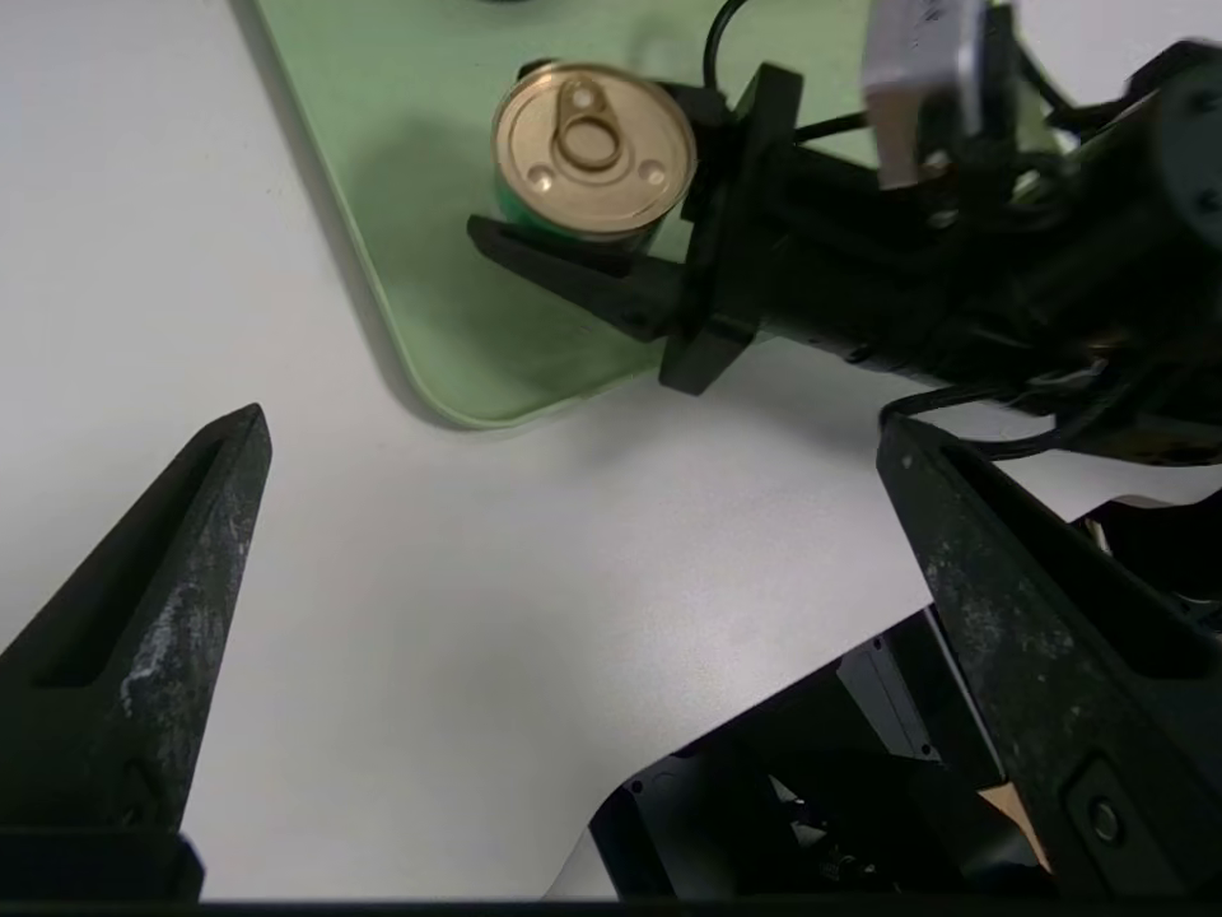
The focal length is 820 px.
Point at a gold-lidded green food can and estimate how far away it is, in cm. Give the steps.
Position in the image: (593, 152)
Edge pixels: (493, 125), (691, 180)
Size in pixels = sqrt((691 - 493)^2 + (180 - 125)^2) = 205 px
Physical size: about 6.8 cm
Distance = focal length * physical size / size in pixels = 820 * 6.8 / 205 = 27.2 cm
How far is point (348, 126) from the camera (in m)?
0.33
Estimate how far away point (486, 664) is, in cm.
30.8
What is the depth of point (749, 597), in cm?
34.6
